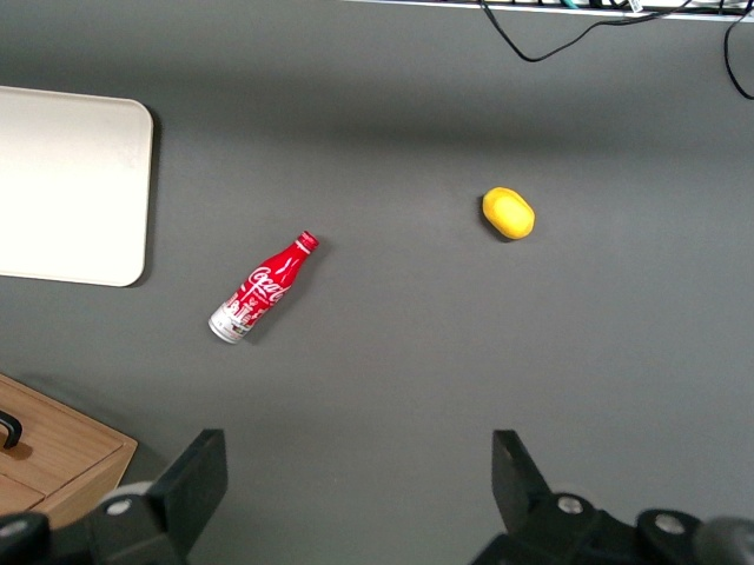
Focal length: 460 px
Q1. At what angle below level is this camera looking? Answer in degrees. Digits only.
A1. 86

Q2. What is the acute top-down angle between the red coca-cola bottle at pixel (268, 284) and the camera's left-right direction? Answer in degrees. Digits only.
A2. 45

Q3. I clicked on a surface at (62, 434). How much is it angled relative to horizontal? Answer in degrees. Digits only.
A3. 87

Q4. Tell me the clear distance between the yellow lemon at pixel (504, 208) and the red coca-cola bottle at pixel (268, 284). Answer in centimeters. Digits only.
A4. 23.4

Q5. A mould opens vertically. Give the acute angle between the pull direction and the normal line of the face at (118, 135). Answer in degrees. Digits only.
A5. 1

